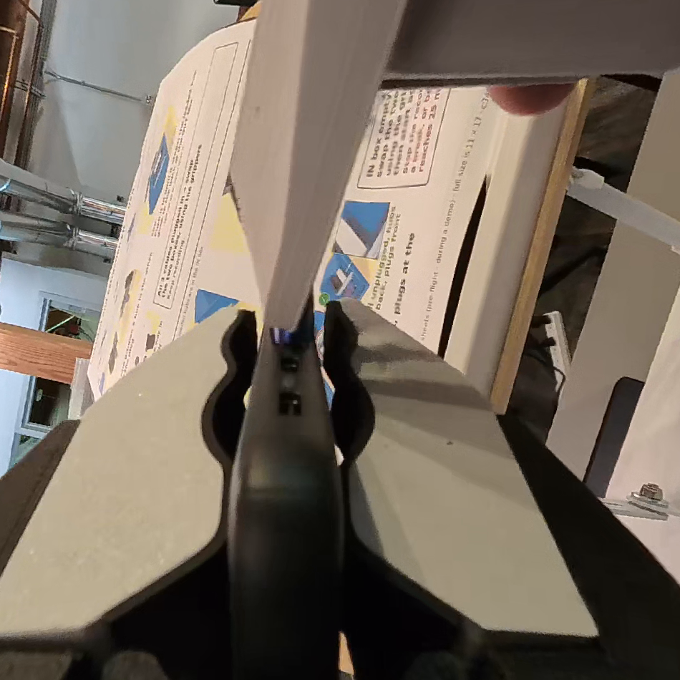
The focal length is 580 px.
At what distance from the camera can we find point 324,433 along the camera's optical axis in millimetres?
75

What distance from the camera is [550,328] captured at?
5.145 feet

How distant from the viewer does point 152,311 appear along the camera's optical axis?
382mm

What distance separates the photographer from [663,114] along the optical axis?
0.454 m

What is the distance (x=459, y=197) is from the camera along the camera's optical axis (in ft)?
0.782

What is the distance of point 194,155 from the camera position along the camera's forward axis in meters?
0.375

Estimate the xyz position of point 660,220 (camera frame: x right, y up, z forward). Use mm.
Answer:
(155, 58, 301)

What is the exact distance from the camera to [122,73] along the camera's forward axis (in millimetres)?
4176

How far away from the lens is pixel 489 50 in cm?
7.5

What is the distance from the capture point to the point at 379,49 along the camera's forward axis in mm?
68
